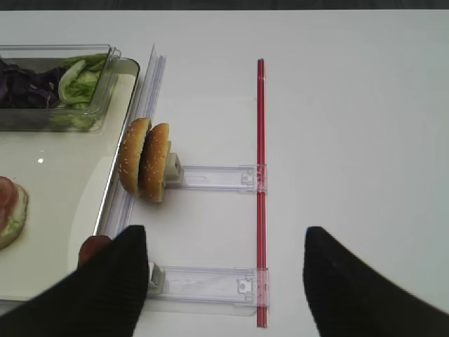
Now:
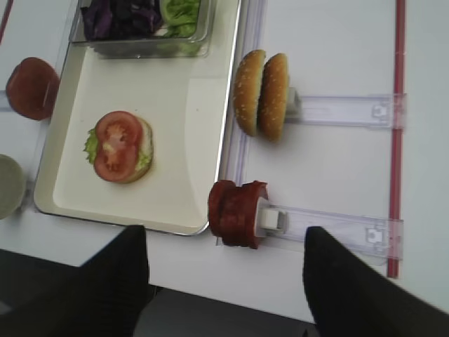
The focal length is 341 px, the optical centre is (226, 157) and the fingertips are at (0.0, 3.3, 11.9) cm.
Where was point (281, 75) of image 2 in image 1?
[163, 136]
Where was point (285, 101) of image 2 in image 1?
[165, 157]
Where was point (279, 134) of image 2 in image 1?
[159, 188]
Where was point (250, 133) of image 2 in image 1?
[131, 188]
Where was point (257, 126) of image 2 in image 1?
[139, 180]
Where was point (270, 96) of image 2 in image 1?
[152, 153]
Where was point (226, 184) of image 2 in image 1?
[100, 240]
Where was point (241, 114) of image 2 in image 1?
[124, 168]
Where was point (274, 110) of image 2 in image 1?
[155, 165]
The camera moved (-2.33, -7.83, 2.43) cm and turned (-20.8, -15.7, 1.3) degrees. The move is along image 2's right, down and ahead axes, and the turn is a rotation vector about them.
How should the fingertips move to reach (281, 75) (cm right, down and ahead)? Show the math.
Same point in image 1: (163, 136)
Lens distortion: small
Without the rotation = (163, 136) rotated by (20.8, 15.7, -1.3) degrees = (255, 4)
Disparity in y = 4 − 75 = -71 px
Pixels from centre = 4 − 157 = -153 px
Depth = (focal length × move down − pixels from centre × move ahead) / disparity = (341 × (-7.83) − (-153) × 2.43) / (-71) = (-2670.03 − (-371.79)) / (-71) = -2298.24 / (-71) = 32.4 cm
Right of the camera = (x − centre x) × depth / focal length = (281 − 226) × 32.4 / 341 = 5.2 cm
Down from the camera = (y − centre y) × depth / focal length = (75 − 157) × 32.4 / 341 = -7.8 cm
From the fingertips = (right, down, depth) − fingertips = (5.2, -7.8, 32.4) − (0.0, 3.3, 11.9) = (5.2, -11.1, 20.5) cm
Would the fingertips close on that exact spot? no
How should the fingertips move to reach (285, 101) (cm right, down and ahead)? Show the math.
Same point in image 1: (165, 157)
Lens distortion: small
Without the rotation = (165, 157) rotated by (20.8, 15.7, -1.3) degrees = (258, 28)
Disparity in y = 28 − 101 = -73 px
Pixels from centre = 28 − 157 = -129 px
Depth = (focal length × move down − pixels from centre × move ahead) / disparity = (341 × (-7.83) − (-129) × 2.43) / (-73) = (-2670.03 − (-313.47)) / (-73) = -2356.56 / (-73) = 32.3 cm
Right of the camera = (x − centre x) × depth / focal length = (285 − 226) × 32.3 / 341 = 5.6 cm
Down from the camera = (y − centre y) × depth / focal length = (101 − 157) × 32.3 / 341 = -5.3 cm
From the fingertips = (right, down, depth) − fingertips = (5.6, -5.3, 32.3) − (0.0, 3.3, 11.9) = (5.6, -8.6, 20.4) cm
Would the fingertips close on that exact spot? no
